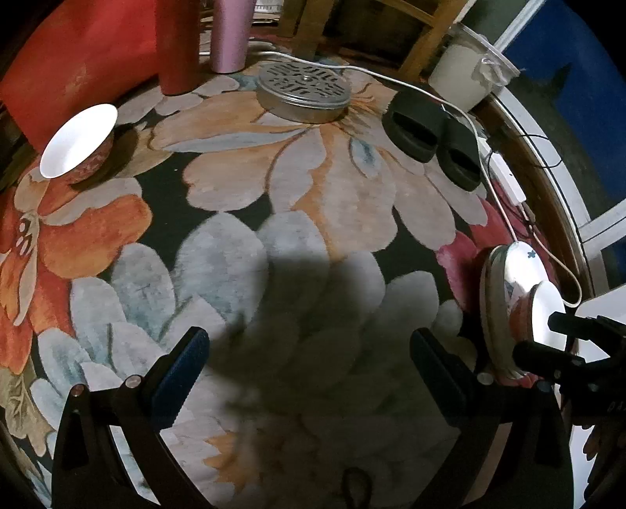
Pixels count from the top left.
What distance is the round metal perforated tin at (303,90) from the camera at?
25.3 centimeters
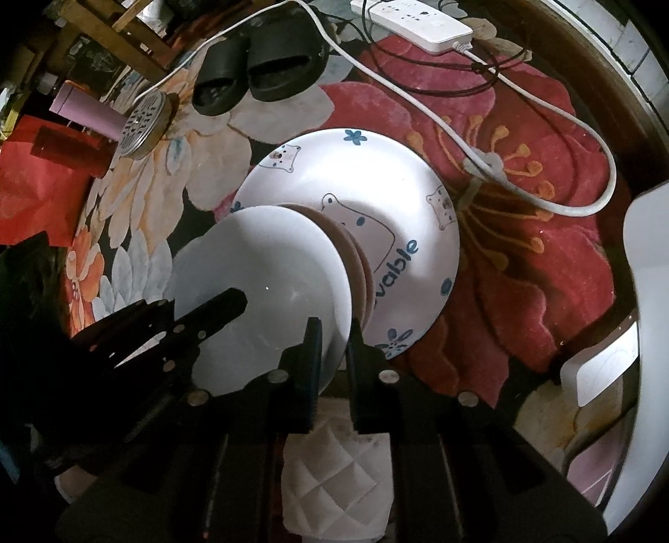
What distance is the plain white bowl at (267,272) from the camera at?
16.0 centimeters
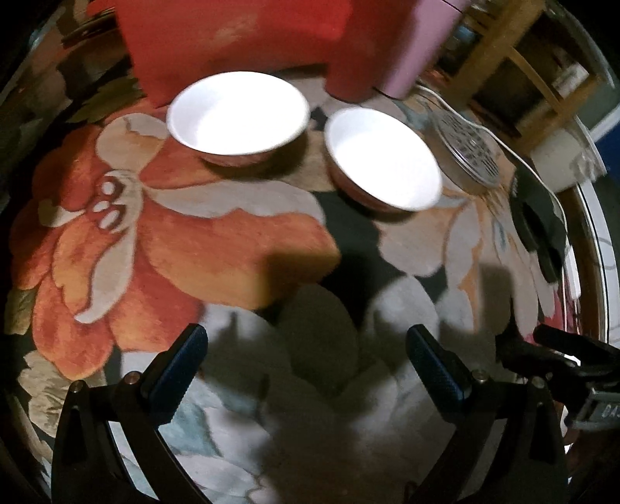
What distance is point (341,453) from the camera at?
14.4 centimeters
